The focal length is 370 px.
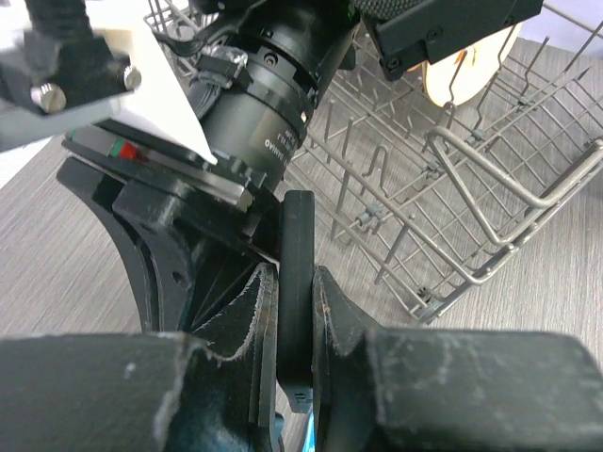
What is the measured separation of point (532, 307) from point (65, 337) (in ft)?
1.49

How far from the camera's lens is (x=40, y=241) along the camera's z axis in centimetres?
41.0

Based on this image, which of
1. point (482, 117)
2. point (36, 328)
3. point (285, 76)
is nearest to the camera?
point (285, 76)

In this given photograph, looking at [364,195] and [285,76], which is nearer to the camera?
[285,76]

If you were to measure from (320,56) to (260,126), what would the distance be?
4.5 cm

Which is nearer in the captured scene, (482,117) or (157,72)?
(157,72)

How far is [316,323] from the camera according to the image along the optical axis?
9.3cm

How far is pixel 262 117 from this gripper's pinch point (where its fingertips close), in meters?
0.07

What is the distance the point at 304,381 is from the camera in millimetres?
116

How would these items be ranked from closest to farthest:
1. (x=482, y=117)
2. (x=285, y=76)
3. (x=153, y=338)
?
1. (x=153, y=338)
2. (x=285, y=76)
3. (x=482, y=117)

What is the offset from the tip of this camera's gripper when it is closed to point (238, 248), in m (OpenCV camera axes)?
(-0.022, -0.010, 0.001)

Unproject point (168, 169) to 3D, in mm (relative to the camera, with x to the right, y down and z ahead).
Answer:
(-46, -20, 125)

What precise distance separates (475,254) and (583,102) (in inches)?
13.37

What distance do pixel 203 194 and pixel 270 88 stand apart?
0.06 meters

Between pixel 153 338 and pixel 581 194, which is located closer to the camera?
pixel 153 338

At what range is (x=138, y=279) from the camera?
16.5cm

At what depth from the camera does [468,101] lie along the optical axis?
530 mm

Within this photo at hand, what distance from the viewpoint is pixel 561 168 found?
1.579 ft

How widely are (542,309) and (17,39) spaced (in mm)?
463

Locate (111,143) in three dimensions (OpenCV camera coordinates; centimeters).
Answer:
(-6.6, -2.9, 12.8)

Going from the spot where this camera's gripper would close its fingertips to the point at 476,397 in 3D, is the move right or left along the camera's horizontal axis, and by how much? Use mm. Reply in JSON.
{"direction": "right", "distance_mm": 18}

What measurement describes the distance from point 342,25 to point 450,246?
31.3cm

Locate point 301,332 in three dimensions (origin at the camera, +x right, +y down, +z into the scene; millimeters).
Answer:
(0, 33, 117)

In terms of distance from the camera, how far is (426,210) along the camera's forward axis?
44.4cm

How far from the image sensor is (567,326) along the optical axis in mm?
383

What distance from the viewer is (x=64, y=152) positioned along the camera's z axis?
0.47 meters

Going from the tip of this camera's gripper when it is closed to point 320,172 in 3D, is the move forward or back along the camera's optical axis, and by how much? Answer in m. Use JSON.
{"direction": "forward", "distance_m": 0.317}
